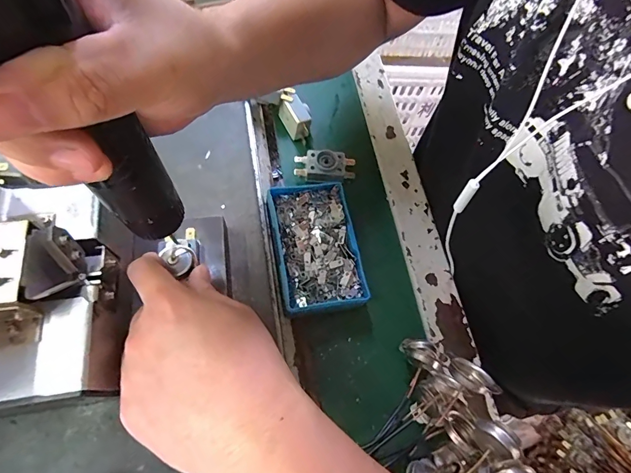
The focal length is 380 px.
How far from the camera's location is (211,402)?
17.3cm

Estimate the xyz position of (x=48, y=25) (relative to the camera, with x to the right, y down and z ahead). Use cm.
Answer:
(-7.9, -6.2, 11.2)

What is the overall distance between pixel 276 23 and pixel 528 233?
25.1 cm

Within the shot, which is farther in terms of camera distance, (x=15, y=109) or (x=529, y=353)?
(x=529, y=353)

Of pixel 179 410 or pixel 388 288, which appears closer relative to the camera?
pixel 179 410

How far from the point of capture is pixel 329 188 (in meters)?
0.357

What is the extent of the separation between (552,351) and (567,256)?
72mm

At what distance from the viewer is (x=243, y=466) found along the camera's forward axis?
16.1cm

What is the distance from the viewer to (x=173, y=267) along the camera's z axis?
26.0cm

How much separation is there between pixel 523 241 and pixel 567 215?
8.9 centimetres

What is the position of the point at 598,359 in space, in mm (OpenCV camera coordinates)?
(175, 76, 235)

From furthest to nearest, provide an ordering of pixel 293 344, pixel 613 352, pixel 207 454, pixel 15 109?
pixel 293 344 > pixel 613 352 > pixel 207 454 > pixel 15 109

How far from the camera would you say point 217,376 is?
0.178m

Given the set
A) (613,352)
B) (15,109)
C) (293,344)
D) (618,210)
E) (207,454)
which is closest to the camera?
(15,109)

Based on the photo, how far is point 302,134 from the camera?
39.5 cm

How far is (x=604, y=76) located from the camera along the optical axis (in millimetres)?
202

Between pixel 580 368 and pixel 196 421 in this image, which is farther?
pixel 580 368

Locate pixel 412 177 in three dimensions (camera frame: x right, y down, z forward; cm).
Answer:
(10.0, -6.0, 38.9)

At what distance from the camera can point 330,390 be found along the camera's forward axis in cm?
30.9

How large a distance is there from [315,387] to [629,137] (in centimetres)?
26.1

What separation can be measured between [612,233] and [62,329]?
11.84 inches

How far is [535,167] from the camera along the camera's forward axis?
261 mm

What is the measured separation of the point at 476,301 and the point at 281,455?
229 millimetres
